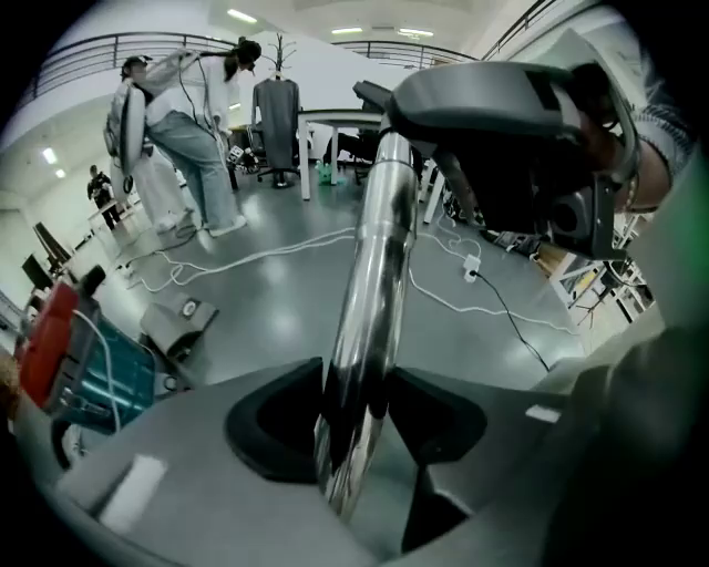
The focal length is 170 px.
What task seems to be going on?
Gripping or handling a shiny metal tube
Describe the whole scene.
A fisheye view looks past dark gripper jaws at a shiny metal tube attached to a grey device. Behind it is a bright room with a glossy grey floor, white cables, a desk and a chair with a dark garment over it. A few people stand on the left, and a red and teal device sits at the lower left.
Which is farther out, the surface at (198, 264) or the glossy floor seen at (276, 305)?
the surface at (198, 264)
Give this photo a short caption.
Gripper at a metal tube indoors
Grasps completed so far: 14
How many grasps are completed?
14 grasps
